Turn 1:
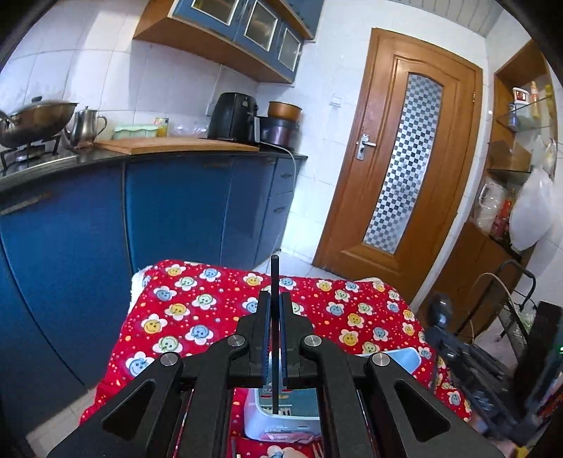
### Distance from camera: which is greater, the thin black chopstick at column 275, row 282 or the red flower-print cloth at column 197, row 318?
the red flower-print cloth

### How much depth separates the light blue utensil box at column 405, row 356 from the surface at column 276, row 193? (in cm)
around 112.7 centimetres

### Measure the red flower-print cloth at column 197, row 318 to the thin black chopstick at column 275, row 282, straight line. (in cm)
around 25.6 centimetres

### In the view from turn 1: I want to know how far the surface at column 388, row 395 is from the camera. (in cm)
around 4.5 centimetres

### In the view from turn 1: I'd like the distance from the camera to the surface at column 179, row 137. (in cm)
around 81.7 centimetres

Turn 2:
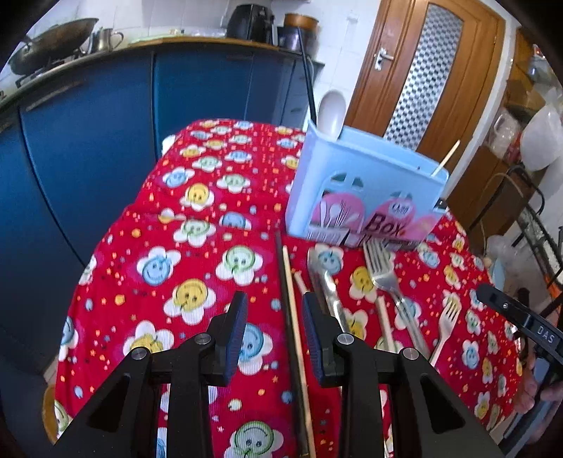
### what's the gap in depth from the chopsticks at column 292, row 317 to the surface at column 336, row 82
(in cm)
around 102.0 centimetres

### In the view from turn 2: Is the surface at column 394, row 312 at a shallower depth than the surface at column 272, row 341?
nope

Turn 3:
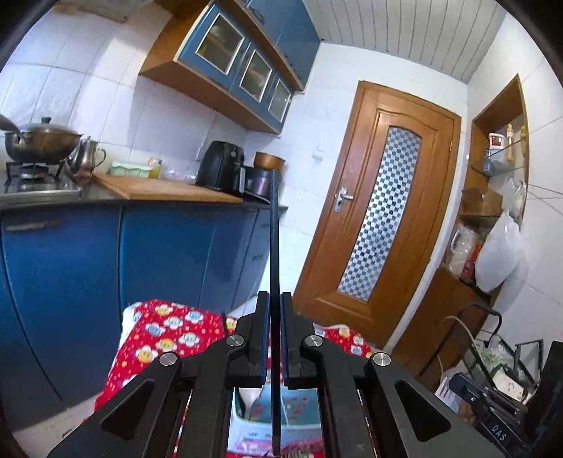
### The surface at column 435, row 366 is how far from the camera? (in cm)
around 59.6 centimetres

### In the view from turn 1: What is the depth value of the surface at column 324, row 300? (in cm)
around 42.6 centimetres

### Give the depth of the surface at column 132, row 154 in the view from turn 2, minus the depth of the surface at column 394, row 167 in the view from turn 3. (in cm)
-80.5 centimetres

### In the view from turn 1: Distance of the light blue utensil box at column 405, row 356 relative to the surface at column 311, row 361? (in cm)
around 22.1 centimetres

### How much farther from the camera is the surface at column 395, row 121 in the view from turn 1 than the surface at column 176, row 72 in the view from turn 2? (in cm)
65.0 centimetres

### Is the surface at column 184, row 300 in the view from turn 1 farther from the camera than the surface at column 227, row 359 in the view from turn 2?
yep

